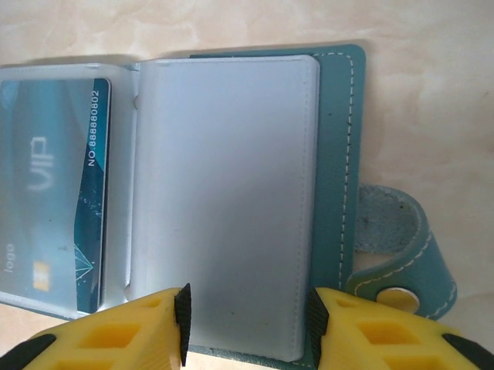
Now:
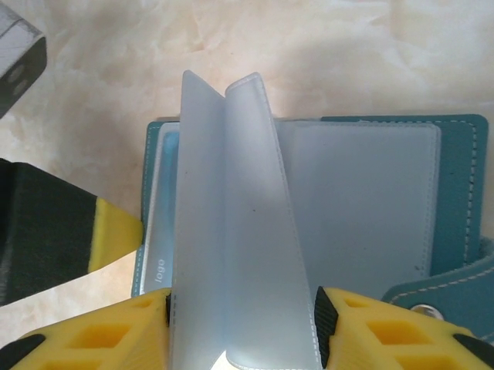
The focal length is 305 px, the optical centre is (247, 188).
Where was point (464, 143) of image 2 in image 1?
[341, 78]
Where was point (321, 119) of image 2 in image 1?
[187, 57]
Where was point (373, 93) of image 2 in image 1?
[247, 24]
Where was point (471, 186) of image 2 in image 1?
[349, 128]
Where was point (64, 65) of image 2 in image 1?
out of view
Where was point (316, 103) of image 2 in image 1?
[185, 39]
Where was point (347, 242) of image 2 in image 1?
[219, 202]
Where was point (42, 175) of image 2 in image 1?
moved
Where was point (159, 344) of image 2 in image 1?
on the gripper
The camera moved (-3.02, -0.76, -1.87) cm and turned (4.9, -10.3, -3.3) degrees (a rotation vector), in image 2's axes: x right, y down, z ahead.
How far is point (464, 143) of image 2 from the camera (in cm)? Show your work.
In image 1: (341, 78)
Lens distortion: small
Corrected for the turn = (341, 78) rotated by (-4.9, 10.3, 3.3) degrees = (408, 107)
Shift in x = 408 - 464 = -56 px
Pixels from centre = 408 - 247 = 161 px
Depth = (focal length * move right - pixels from centre * move ahead) / shift = (305 * (-3.02) - 161 * (-1.87)) / (-56) = (-921.1 - (-301.07)) / (-56) = -620.03 / (-56) = 11.1 cm
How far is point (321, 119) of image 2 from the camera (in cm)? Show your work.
In image 1: (187, 57)
Lens distortion: small
Corrected for the turn = (187, 57) rotated by (-4.9, 10.3, 3.3) degrees = (250, 87)
Shift in x = 250 - 321 = -71 px
Pixels from centre = 250 - 247 = 3 px
Depth = (focal length * move right - pixels from centre * move ahead) / shift = (305 * (-3.02) - 3 * (-1.87)) / (-71) = (-921.1 - (-5.61)) / (-71) = -915.49 / (-71) = 12.9 cm
